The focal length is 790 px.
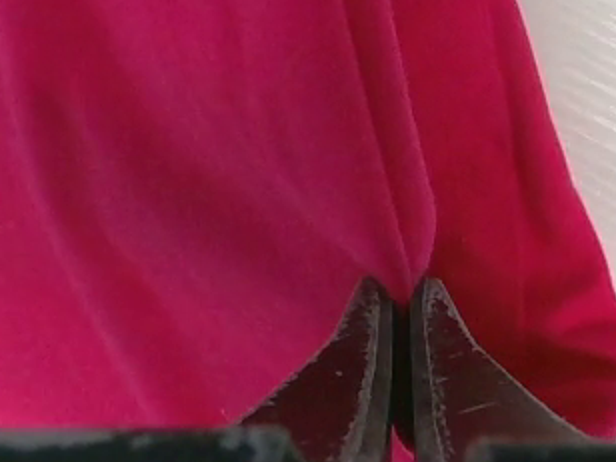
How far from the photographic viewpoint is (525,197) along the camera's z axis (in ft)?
0.581

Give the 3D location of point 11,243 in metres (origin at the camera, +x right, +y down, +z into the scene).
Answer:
(-0.084, 0.003, 0.236)

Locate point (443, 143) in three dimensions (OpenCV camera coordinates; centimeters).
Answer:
(3.0, -2.0, 17.0)

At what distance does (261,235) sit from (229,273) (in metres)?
0.016

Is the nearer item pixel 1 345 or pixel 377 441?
pixel 377 441

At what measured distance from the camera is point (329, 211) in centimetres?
17.1

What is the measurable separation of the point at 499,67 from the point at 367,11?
3.3cm

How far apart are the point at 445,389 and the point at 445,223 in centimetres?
8.5

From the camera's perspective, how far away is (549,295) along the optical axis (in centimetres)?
18.3

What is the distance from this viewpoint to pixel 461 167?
17.2cm

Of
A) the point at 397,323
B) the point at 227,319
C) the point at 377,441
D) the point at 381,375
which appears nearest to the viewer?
the point at 377,441

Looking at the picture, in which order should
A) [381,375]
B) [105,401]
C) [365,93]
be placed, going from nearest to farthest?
1. [381,375]
2. [365,93]
3. [105,401]

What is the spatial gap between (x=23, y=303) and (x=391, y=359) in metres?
0.170

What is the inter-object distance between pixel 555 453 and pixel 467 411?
0.169ft

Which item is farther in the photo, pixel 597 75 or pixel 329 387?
pixel 597 75

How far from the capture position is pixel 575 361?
189mm

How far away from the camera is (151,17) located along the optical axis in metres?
0.185

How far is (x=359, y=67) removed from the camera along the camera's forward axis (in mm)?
160

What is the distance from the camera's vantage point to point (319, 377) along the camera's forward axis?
98mm

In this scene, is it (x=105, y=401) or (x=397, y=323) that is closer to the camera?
(x=397, y=323)

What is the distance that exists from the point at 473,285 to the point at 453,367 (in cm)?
8.1

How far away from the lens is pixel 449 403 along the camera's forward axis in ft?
0.286

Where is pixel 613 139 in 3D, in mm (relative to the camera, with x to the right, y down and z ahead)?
(79, -24, 194)
